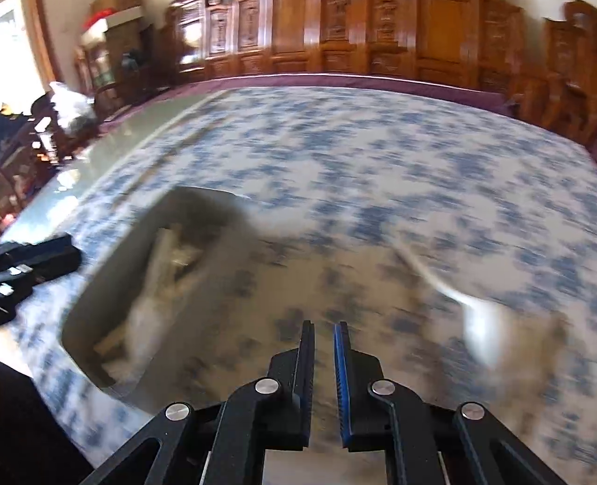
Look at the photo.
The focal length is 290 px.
Q1. Answer this for the image: the blue-flowered cloth located at (418, 169) closer to the camera than the tray located at (105, 300)?
A1. No.

Q2. What's the camera depth reading for the spot at (458, 49)? Roughly is fine.
A2. About 34 inches.

Q3. Of the spot at (477, 339) and the spot at (549, 174), which sits deeper in the scene?
A3. The spot at (549, 174).

Q4. When you look at this picture and think about how far things are from the camera, which would you say is nearer, the spot at (227, 176) or the spot at (122, 146)?
A4. The spot at (227, 176).

Q5. How far is the tray located at (105, 300) located from the blue-flowered cloth located at (418, 169)? Roughly is fine.
A5. About 16 inches.

